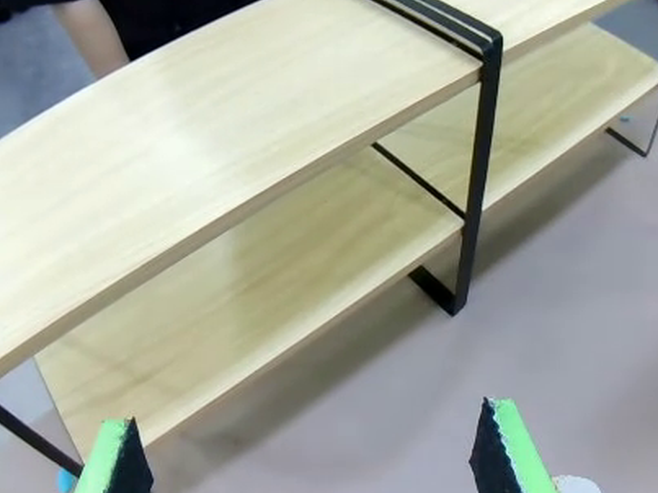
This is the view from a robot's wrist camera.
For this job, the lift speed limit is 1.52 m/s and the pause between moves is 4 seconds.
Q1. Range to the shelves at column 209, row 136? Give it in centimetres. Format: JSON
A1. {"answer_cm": 38.2}

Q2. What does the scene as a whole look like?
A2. A low piece of furniture with pale wood-look boards on two levels and black frame supports stands on a plain greyish floor. Part of a person in dark clothing is visible behind it at the top. Two gripper fingertips with bright green surfaces show at the bottom of the view.

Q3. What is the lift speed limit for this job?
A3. The lift speed limit is 1.52 m/s.

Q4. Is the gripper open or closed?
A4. The gripper is open.

